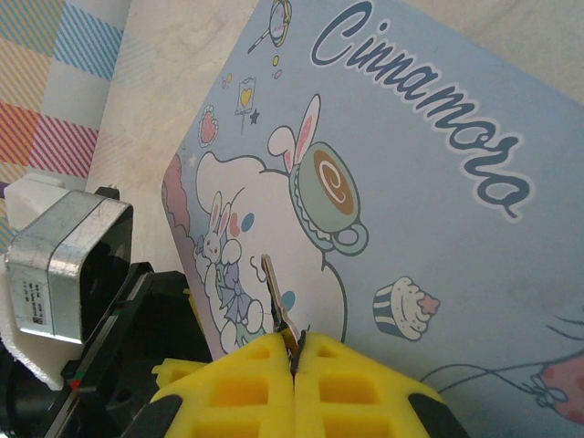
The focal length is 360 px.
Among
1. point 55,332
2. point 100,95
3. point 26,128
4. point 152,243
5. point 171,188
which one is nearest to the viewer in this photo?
point 55,332

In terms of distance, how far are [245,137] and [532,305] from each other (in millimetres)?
108

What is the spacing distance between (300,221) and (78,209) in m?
0.08

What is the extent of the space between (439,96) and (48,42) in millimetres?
660

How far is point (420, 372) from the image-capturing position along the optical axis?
76 mm

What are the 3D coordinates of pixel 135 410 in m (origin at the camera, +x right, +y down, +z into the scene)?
(-0.055, 0.069, 0.128)

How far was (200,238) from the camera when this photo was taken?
15.4 cm

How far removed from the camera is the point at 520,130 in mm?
68

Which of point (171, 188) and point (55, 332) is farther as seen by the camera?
point (171, 188)

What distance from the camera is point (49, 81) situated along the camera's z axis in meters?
0.56

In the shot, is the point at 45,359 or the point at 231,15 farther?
the point at 231,15

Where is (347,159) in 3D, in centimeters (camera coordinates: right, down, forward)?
(1.6, -1.7, 9.9)

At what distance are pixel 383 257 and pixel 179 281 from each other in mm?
128

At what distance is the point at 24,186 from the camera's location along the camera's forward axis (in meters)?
0.13

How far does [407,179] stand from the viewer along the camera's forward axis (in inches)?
3.32

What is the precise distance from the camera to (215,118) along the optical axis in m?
0.16

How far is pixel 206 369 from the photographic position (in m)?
0.07
